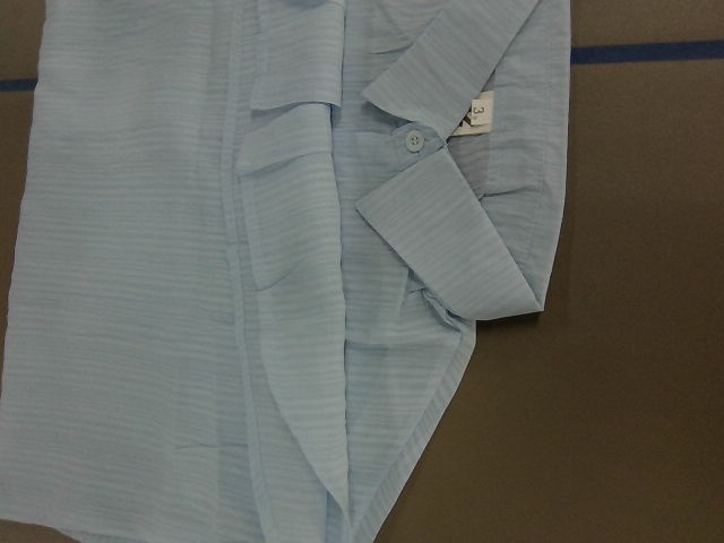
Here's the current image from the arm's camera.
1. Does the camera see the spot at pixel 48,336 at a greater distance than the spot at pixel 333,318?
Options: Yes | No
Yes
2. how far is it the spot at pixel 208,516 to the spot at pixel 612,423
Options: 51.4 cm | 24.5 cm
24.5 cm
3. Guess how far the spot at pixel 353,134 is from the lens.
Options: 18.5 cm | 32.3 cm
32.3 cm
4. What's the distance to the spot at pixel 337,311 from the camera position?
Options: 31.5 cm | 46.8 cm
31.5 cm
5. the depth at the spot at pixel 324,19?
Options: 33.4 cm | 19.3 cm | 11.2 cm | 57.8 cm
33.4 cm
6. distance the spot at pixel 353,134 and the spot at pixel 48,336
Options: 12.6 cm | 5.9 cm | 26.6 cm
26.6 cm
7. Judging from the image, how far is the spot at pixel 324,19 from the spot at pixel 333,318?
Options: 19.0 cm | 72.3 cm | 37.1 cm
19.0 cm
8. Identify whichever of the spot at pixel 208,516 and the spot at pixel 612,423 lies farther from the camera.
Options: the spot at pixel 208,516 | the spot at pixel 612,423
the spot at pixel 208,516
